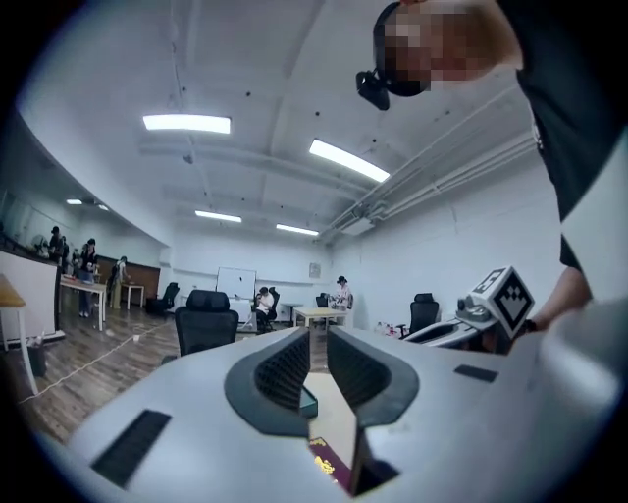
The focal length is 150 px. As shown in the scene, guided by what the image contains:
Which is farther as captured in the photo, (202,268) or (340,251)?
(340,251)

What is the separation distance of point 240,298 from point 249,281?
2.713 metres

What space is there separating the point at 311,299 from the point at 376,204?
3.834 metres

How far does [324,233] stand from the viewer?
509.3 centimetres

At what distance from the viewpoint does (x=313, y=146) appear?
5.133 feet

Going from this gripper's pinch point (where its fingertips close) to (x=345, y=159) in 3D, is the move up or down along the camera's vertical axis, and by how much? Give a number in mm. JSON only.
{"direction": "up", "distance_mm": 1263}

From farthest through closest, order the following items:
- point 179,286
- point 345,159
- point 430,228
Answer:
point 179,286 > point 430,228 > point 345,159

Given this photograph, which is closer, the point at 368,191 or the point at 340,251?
the point at 368,191

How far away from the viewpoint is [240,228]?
4726 mm

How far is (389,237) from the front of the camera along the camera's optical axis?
131.92 inches

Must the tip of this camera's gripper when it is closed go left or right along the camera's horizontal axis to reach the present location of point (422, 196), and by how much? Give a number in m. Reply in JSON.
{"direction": "right", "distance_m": 1.841}

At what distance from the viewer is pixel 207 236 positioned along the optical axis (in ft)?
13.837

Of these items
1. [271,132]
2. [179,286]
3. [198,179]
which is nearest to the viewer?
[271,132]

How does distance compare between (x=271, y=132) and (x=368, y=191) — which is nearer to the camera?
(x=271, y=132)

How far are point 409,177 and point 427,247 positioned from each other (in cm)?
137.8

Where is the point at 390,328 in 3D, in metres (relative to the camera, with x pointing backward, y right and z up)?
(-2.399, 1.393, -1.429)

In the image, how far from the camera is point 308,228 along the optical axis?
4526 millimetres

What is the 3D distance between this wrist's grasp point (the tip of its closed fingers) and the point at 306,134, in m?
2.905

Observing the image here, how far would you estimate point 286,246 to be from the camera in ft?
17.257

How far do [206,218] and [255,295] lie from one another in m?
3.070

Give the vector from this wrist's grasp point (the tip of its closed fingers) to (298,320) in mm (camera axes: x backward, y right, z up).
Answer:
(-4569, -565, -2261)

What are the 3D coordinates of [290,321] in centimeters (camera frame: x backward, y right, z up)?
(-478.6, -84.4, -241.3)

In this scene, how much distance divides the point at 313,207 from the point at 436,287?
11.509 ft

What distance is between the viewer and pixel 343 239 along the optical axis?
5.238 metres

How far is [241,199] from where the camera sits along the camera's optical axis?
376.6 cm

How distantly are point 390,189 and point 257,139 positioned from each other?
277.8 centimetres

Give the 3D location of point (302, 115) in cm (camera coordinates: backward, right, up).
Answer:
(-181.2, -19.7, 214.3)
